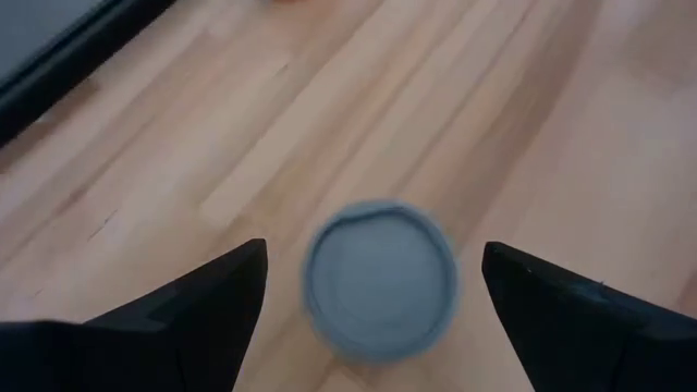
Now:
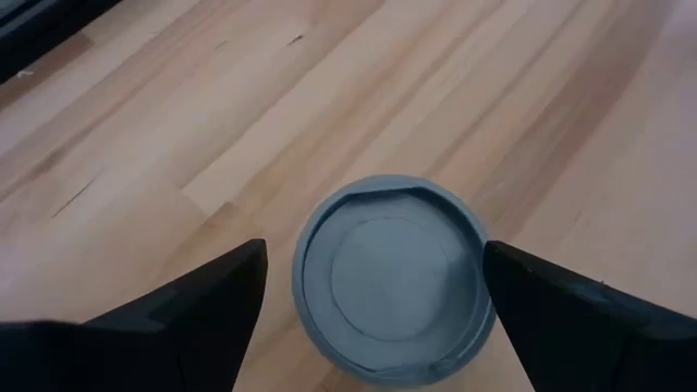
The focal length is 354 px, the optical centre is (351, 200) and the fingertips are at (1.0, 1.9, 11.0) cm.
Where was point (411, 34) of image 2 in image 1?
[381, 56]
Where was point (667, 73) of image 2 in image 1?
[597, 72]
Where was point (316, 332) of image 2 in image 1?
[323, 320]
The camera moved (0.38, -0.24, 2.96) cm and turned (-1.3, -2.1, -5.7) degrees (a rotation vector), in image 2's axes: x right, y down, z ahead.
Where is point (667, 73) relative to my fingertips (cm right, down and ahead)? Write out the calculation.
Same point in image 1: (597, 72)
Lens distortion: small
Without the rotation = (597, 72) rotated by (1.3, 2.1, 5.7) degrees = (631, 86)
Parallax in x = 631 − 667 = -36 px
Pixels from centre = 631 − 351 = 280 px
Depth = (focal length × move right − pixels from centre × move ahead) / parallax = (354 × 0.38 − 280 × 2.96) / (-36) = (134.52 − 828.8) / (-36) = -694.28 / (-36) = 19.3 cm
Right of the camera ≈ 17.5 cm
Down from the camera ≈ -7.0 cm
From the fingertips = (right, down, depth) − fingertips = (17.5, -7.0, 19.3) − (1.0, 1.9, 11.0) = (16.5, -8.9, 8.3) cm
Would closing now pinch that exact spot? no
